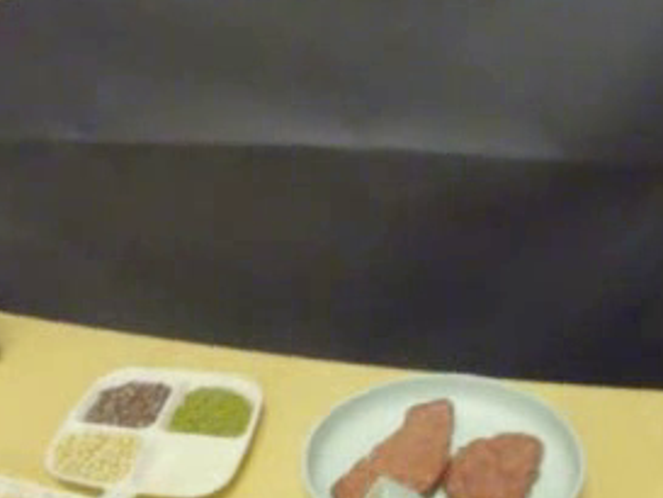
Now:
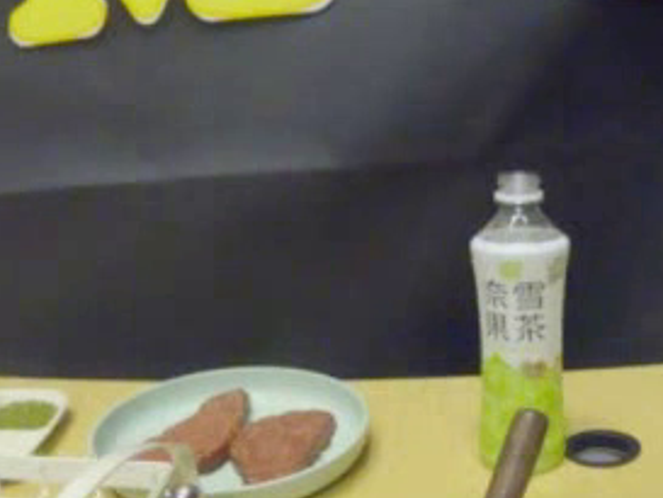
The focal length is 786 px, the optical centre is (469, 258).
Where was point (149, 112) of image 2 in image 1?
[348, 72]
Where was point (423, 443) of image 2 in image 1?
[633, 487]
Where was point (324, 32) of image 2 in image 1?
[552, 7]
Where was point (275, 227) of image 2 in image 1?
[484, 208]
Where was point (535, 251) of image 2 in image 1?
out of view
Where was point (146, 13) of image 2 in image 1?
out of view
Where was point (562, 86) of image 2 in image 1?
out of view
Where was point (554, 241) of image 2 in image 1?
out of view
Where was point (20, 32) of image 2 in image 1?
out of view
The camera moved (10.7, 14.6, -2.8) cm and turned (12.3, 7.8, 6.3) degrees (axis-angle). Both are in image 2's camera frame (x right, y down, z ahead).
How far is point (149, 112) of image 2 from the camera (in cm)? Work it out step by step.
In image 1: (348, 72)
Lens distortion: too large to triangulate
Depth ≈ 73.3 cm
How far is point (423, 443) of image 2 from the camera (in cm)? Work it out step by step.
In image 1: (633, 487)
Lens distortion: too large to triangulate
Depth ≈ 53.6 cm
